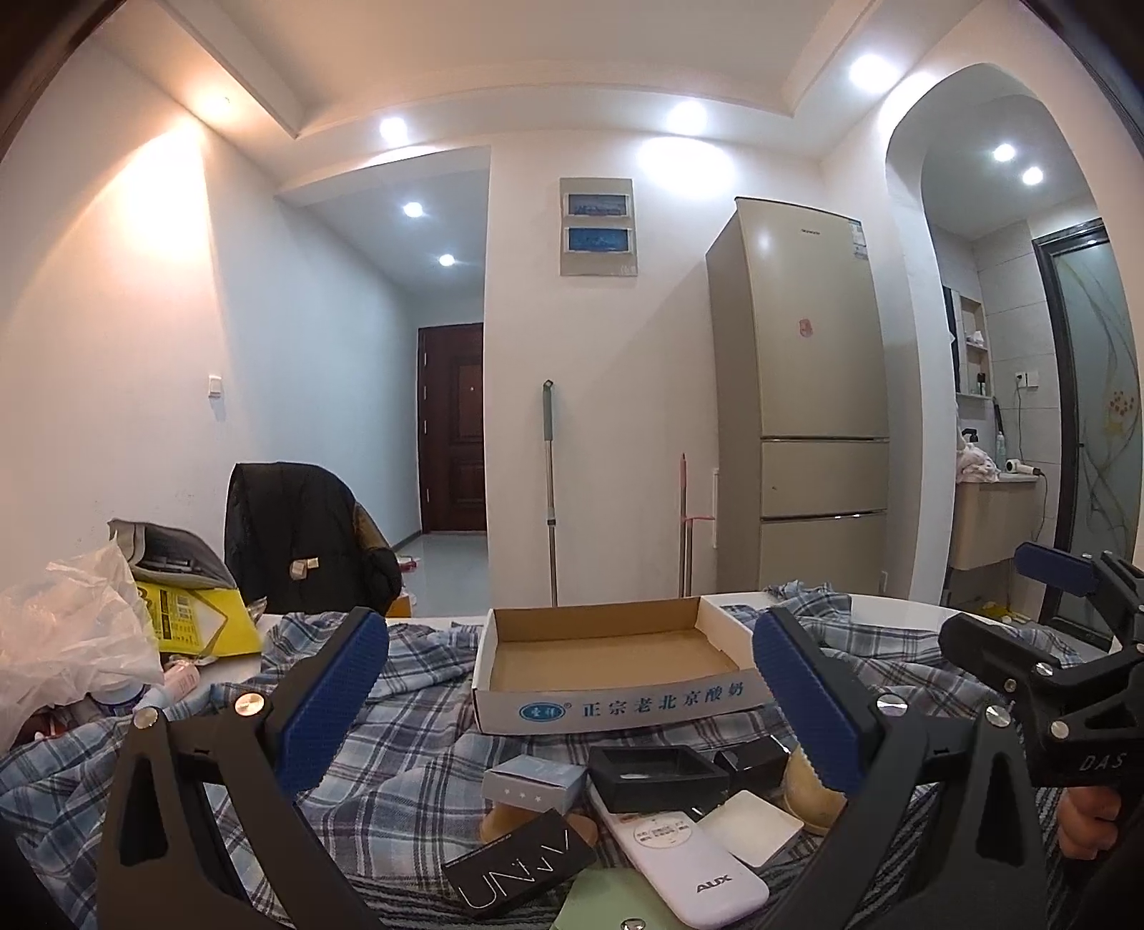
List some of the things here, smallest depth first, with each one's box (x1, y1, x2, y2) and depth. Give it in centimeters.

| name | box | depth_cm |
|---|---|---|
| small white box | [698, 790, 804, 868] | 16.4 |
| small white box | [482, 755, 587, 815] | 19.3 |
| black open box | [588, 746, 730, 813] | 19.3 |
| shallow cardboard box | [473, 597, 770, 735] | 40.0 |
| beige refrigerator | [706, 198, 889, 594] | 124.6 |
| black jacket | [225, 462, 402, 615] | 126.1 |

